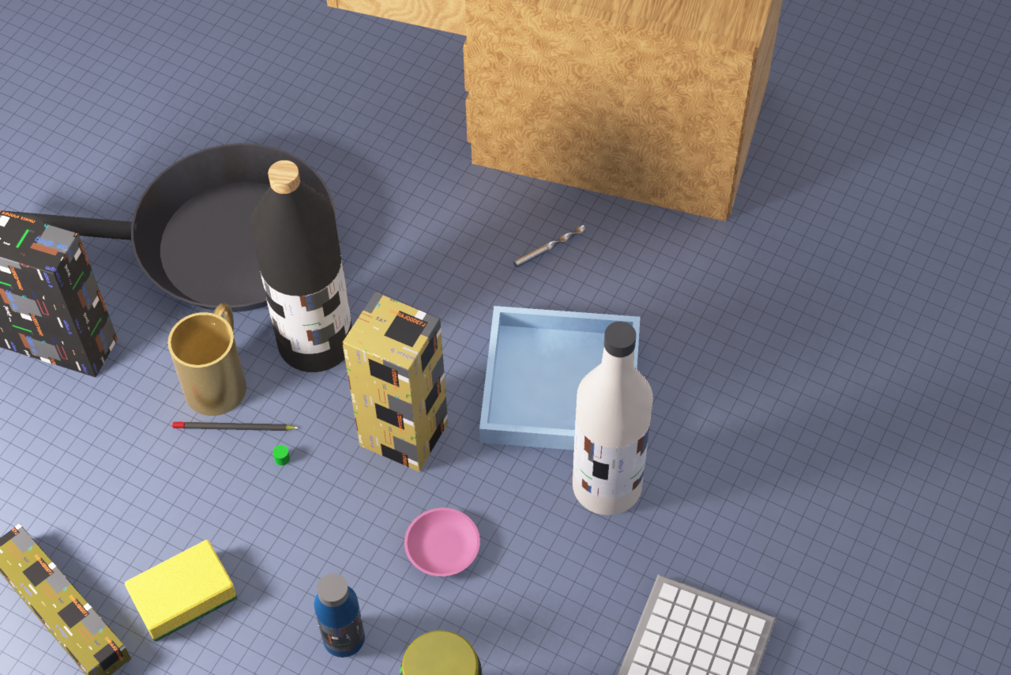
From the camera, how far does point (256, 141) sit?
212.3 cm

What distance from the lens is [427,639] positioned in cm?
163.8

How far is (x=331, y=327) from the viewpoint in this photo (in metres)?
1.880

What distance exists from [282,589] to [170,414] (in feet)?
0.839

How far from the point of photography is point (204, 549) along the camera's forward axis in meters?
1.784

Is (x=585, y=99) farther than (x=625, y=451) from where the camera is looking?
Yes

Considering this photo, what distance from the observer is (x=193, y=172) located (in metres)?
2.063

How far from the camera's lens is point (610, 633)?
1766 mm

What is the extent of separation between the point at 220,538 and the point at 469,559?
270 millimetres

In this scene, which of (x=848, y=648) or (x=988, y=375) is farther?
(x=988, y=375)

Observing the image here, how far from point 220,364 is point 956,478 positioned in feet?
2.653

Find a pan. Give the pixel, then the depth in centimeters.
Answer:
(200, 224), 205.0 centimeters

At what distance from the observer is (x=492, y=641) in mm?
1763

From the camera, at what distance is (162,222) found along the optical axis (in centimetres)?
204.4

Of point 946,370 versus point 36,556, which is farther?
point 946,370

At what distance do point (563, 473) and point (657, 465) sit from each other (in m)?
0.104

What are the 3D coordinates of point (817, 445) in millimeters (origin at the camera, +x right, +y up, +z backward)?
(345, -119, -1884)

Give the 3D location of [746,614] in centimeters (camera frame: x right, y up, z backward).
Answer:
(24.9, -28.6, -175.8)

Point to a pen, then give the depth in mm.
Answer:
(232,426), 1895 mm
